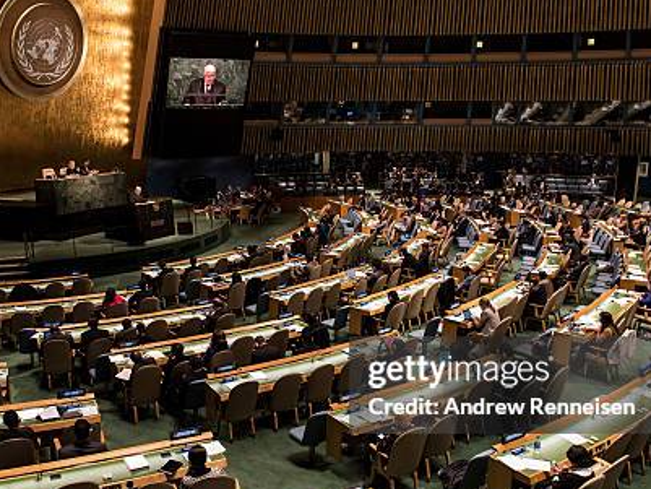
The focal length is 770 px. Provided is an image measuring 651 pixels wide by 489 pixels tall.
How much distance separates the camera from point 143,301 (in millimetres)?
14098

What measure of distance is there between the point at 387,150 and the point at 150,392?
2338 centimetres

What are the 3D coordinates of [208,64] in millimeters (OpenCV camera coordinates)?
(-4116, -6325, 26976)

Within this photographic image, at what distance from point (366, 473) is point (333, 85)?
23946mm

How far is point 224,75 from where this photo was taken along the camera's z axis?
27.5m

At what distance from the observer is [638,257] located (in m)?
19.4

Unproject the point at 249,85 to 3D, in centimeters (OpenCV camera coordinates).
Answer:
(-298, -617, 2994)

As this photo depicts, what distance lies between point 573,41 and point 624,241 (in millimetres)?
12070

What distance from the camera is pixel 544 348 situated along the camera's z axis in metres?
12.5

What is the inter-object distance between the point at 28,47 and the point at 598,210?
63.8 feet

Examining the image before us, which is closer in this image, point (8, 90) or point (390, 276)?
point (390, 276)

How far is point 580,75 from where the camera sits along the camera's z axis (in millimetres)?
30082

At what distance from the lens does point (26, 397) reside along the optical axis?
11.3m

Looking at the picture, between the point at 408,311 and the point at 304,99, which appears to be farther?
the point at 304,99

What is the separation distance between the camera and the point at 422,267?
1819 cm

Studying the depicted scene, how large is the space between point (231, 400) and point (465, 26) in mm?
23921

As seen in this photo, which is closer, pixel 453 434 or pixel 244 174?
pixel 453 434

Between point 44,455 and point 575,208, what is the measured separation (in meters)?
22.2

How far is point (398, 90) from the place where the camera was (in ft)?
104

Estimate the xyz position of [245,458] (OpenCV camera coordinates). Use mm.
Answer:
(-1005, 2713, 9579)

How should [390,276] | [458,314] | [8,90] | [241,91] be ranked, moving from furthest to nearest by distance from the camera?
[241,91] → [8,90] → [390,276] → [458,314]

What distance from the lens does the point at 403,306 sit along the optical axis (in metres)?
13.8

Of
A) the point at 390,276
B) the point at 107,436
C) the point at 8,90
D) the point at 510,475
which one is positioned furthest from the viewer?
the point at 8,90
